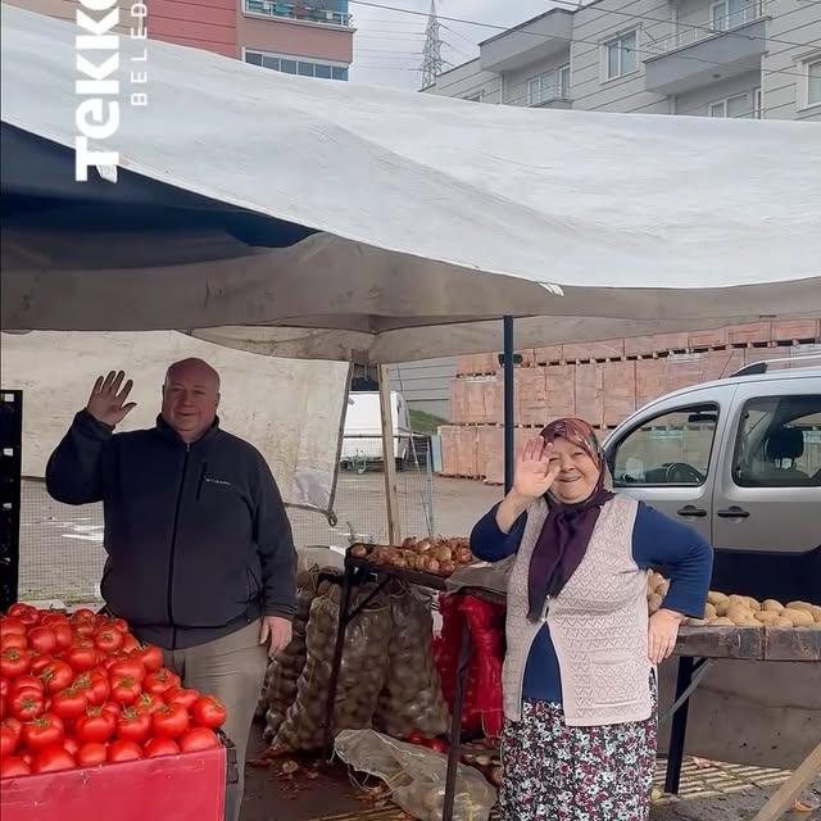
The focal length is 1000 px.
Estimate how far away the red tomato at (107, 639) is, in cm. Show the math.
Opposite edges: (94, 640), (123, 640)
Actual size ≈ 7.8 cm
Size in the image = 123 - 94 = 29 px
Distance = focal length × actual size / size in the image = 1000 × 7.8 / 29 = 269.0 cm
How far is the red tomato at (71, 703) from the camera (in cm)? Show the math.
Opposite edges: (51, 703), (88, 703)
Actual size ≈ 8.4 cm
Size in the image = 88 - 51 = 37 px
Distance = focal length × actual size / size in the image = 1000 × 8.4 / 37 = 227.0 cm
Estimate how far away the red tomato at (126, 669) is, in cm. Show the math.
Opposite edges: (106, 667), (145, 670)
Actual size ≈ 9.7 cm
Size in the image = √((145 - 106)² + (670 - 667)²) = 39 px
Distance = focal length × actual size / size in the image = 1000 × 9.7 / 39 = 248.7 cm
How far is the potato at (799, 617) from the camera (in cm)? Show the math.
Opposite edges: (780, 614), (814, 619)
Actual size ≈ 11.7 cm
Size in the image = √((814 - 780)² + (619 - 614)²) = 34 px
Distance = focal length × actual size / size in the image = 1000 × 11.7 / 34 = 344.1 cm
